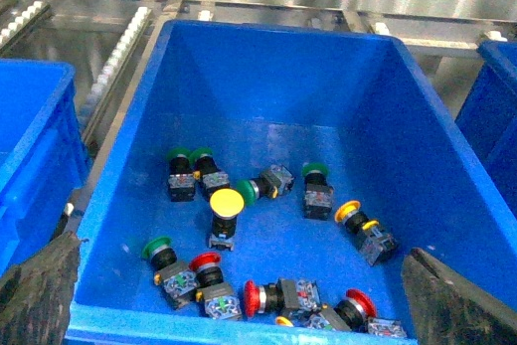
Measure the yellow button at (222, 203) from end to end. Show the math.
Physical size ≈ 4.2 cm
Edge pixels: (210, 203), (244, 203)
Size in pixels = 244 - 210 = 34 px
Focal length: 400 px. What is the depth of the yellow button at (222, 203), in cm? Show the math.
Depth = focal length × physical size / size in pixels = 400 × 4.2 / 34 = 49.4 cm
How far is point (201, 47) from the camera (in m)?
0.685
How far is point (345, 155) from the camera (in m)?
0.674
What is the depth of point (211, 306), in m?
0.414
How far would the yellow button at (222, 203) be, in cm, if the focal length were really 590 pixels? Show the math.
Depth = focal length × physical size / size in pixels = 590 × 4.2 / 34 = 72.9 cm
